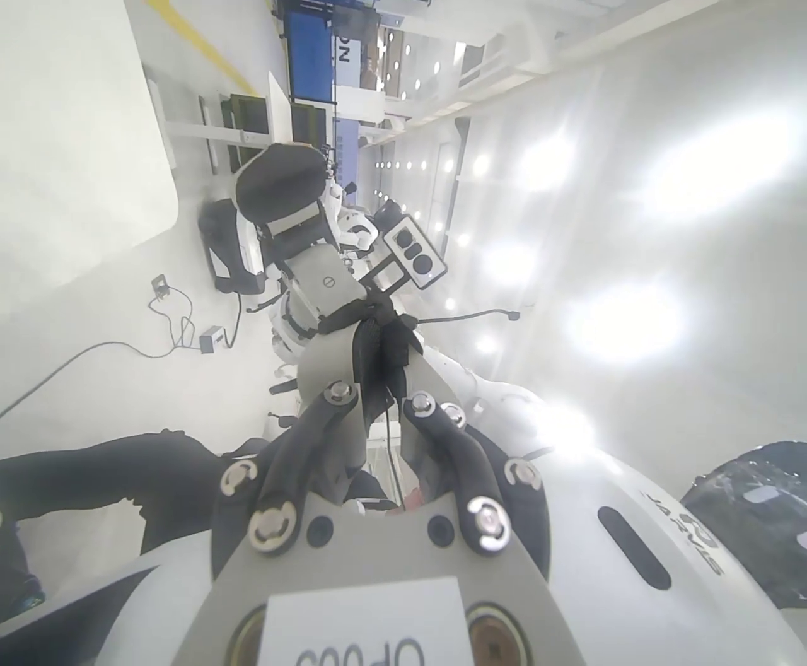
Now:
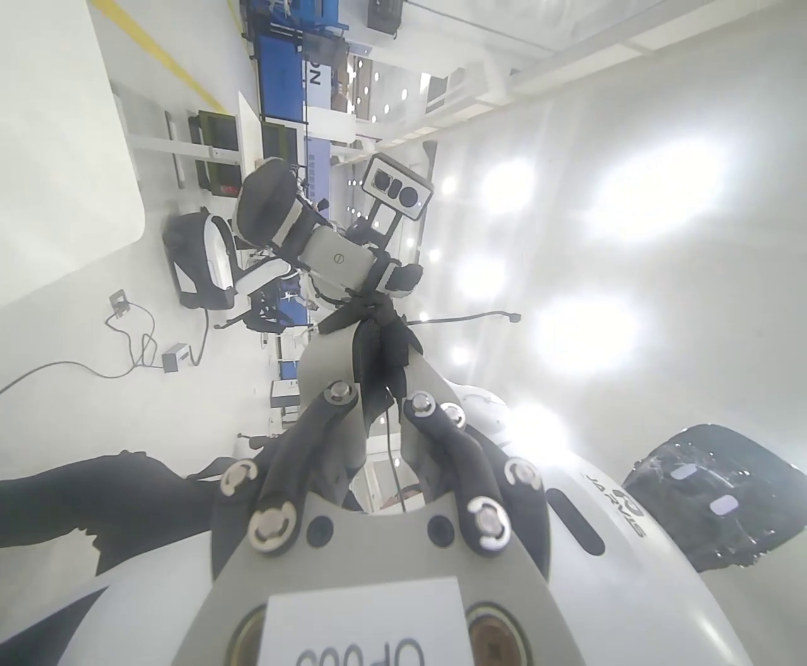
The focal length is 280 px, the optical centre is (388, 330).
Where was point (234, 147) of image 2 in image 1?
[265, 131]
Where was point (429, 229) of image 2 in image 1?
[458, 213]
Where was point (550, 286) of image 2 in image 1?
[589, 274]
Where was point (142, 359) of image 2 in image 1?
[182, 340]
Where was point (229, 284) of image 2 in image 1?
[260, 269]
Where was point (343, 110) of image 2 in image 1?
[372, 87]
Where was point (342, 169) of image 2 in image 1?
[369, 151]
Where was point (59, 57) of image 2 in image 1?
[92, 35]
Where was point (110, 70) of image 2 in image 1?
[146, 56]
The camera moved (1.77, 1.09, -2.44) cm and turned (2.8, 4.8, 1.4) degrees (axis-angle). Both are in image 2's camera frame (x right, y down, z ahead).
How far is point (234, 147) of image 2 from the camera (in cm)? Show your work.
Same point in image 1: (265, 131)
Lens distortion: small
Without the rotation = (265, 131) rotated by (-2.8, -4.8, -1.4) degrees = (236, 147)
Parallax in x = 236 - 234 = 2 px, too small to triangulate
Depth by eye ≈ 235.4 cm
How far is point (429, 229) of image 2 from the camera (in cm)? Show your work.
Same point in image 1: (458, 213)
Lens distortion: small
Without the rotation = (458, 213) rotated by (-2.8, -4.8, -1.4) degrees = (430, 229)
Parallax in x = 430 - 429 = 1 px, too small to triangulate
Depth by eye ≈ 607.5 cm
